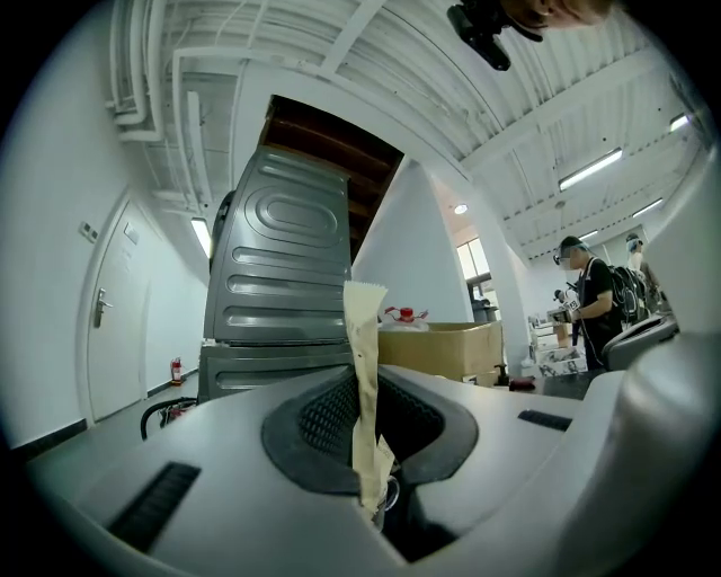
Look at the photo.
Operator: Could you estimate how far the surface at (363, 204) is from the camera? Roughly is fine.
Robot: I'd say 183 cm.
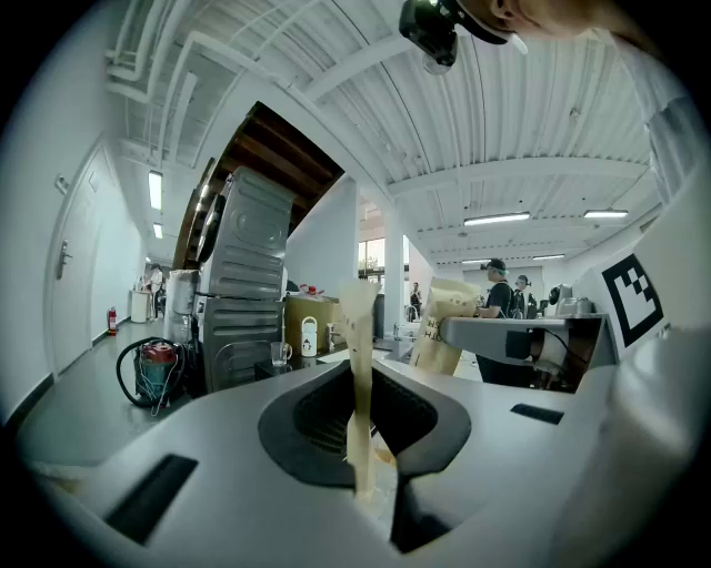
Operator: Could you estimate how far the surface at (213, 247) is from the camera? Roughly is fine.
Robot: I'd say 77 cm.
